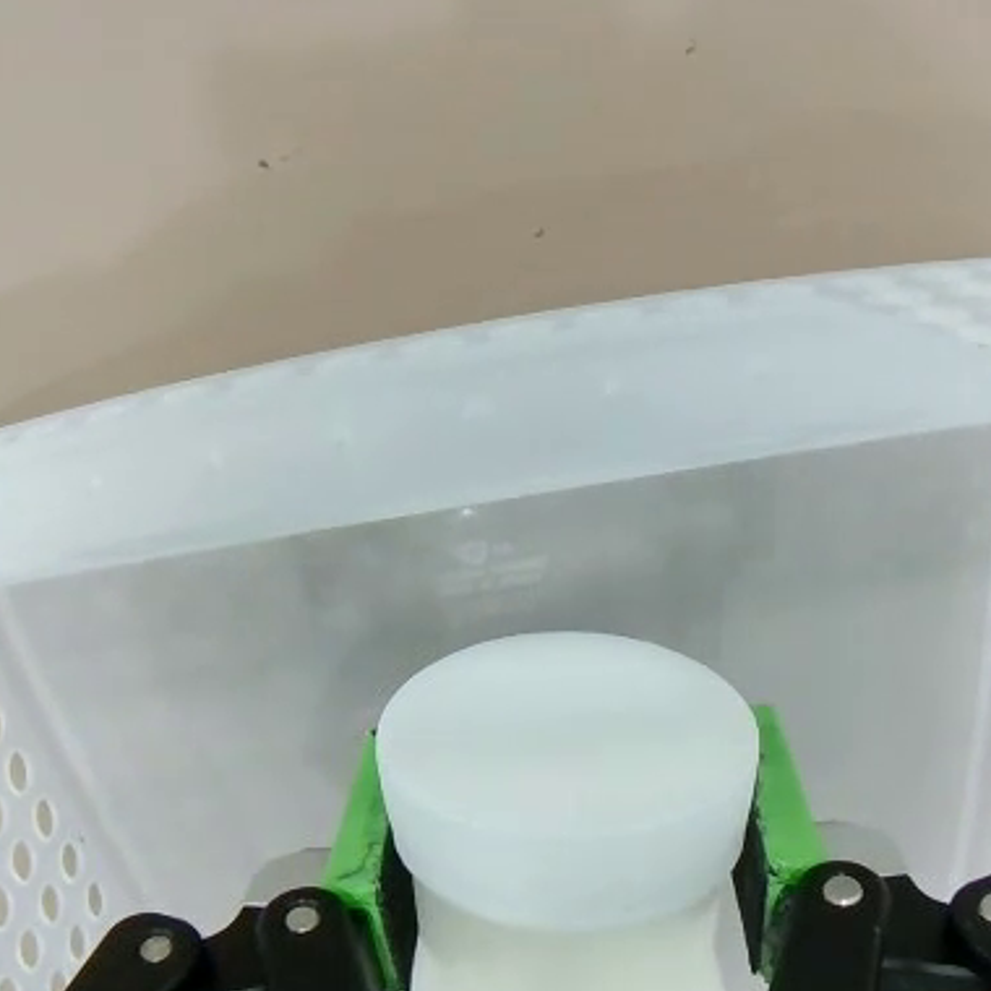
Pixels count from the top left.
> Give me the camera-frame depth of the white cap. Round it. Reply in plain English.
The white cap appears at a camera distance of 12 centimeters.
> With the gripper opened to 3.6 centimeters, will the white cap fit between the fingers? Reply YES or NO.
NO
